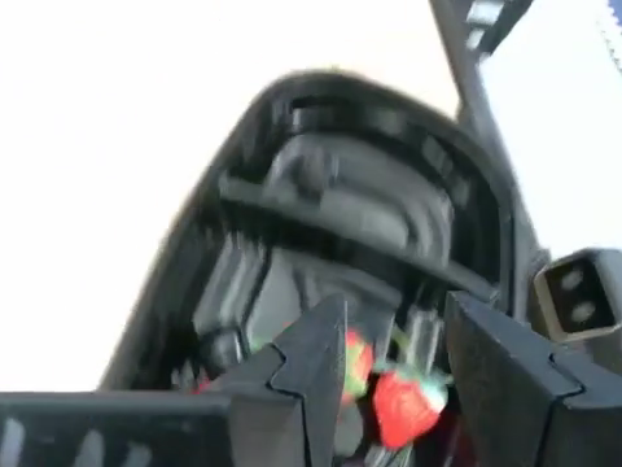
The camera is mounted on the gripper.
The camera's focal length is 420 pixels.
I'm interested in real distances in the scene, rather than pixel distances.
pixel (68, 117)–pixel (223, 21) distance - 114 millimetres
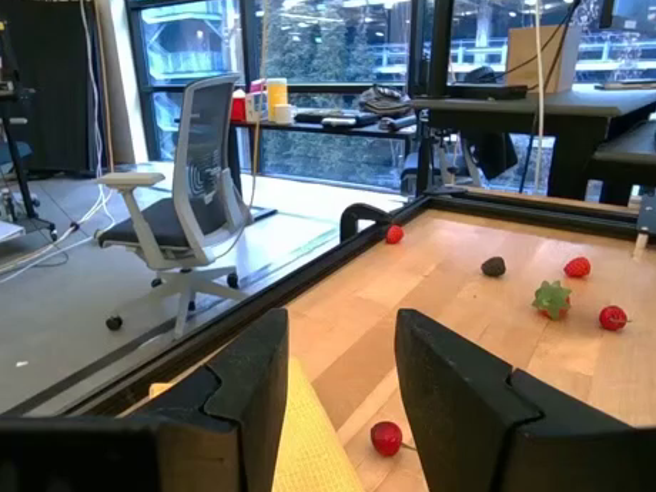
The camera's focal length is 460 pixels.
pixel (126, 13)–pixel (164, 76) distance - 625 millimetres
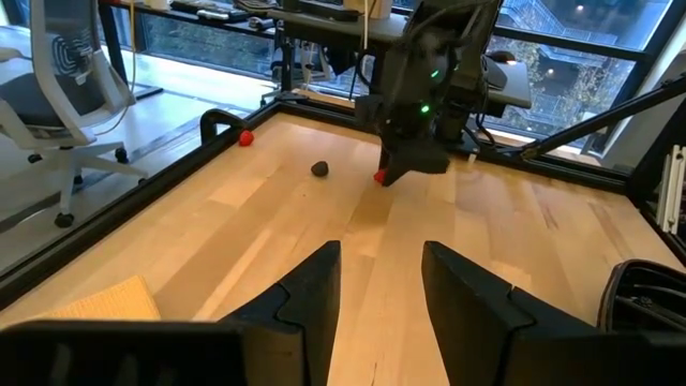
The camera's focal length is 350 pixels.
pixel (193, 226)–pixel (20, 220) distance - 1739 millimetres
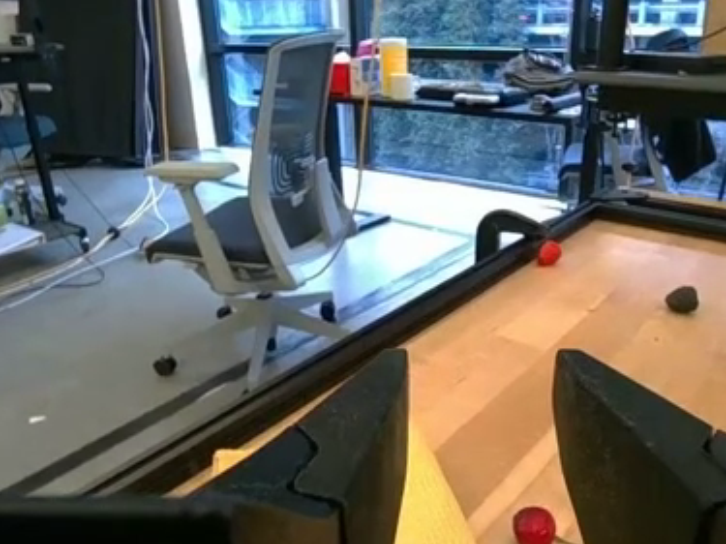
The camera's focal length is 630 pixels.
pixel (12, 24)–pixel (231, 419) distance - 3512 millimetres
